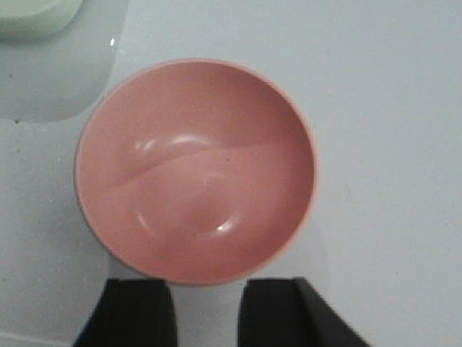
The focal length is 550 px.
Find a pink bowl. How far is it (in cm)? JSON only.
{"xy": [196, 167], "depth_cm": 36.1}
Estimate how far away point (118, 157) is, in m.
0.344
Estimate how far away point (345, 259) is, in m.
0.349
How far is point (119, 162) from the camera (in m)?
0.345
